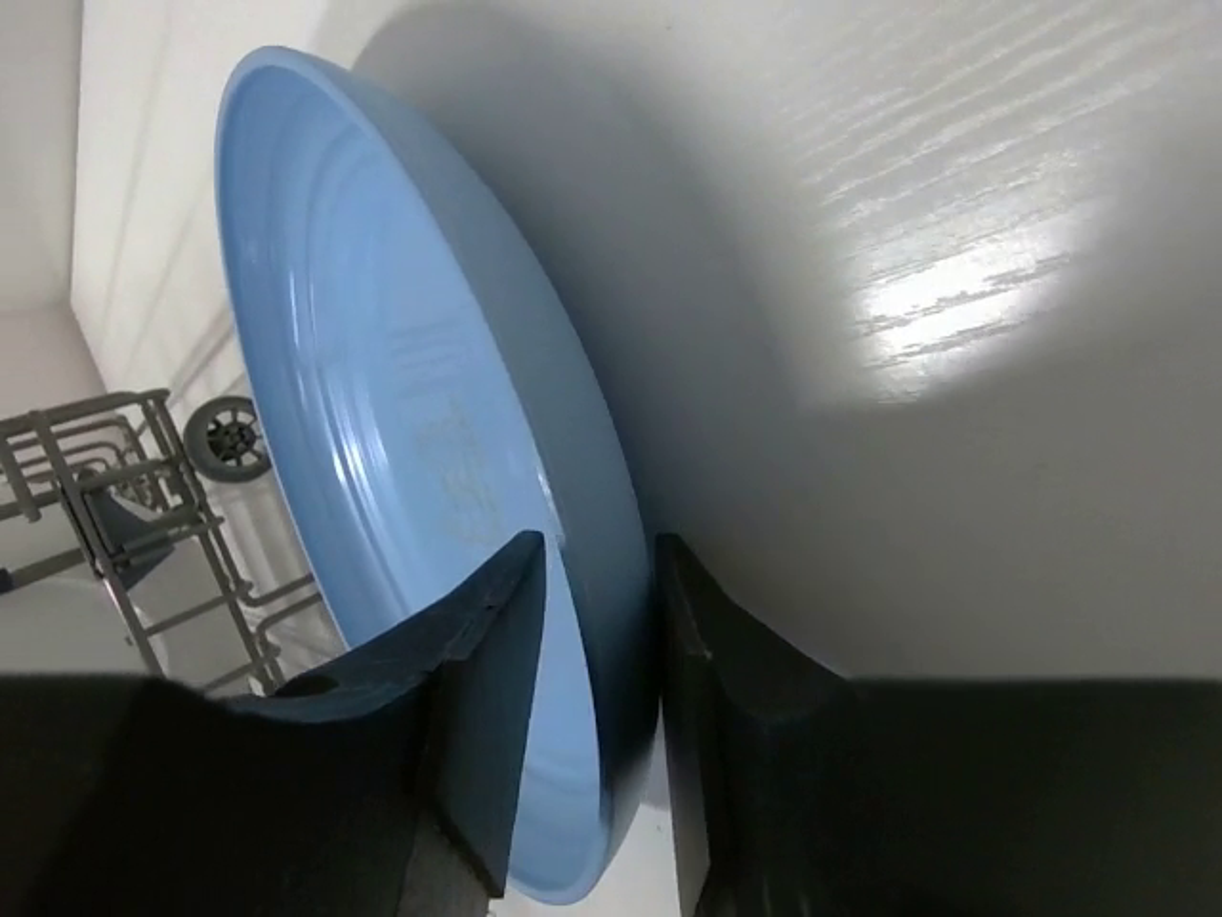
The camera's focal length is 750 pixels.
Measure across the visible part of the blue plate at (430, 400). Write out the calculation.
Actual size ≈ 15.8 cm
Edges: (291, 52), (604, 865)
Apparent size = √((604 − 291)² + (865 − 52)²) = 871 px
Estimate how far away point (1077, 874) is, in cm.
2.9
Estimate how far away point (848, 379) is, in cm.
10.6
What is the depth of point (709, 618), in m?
0.10
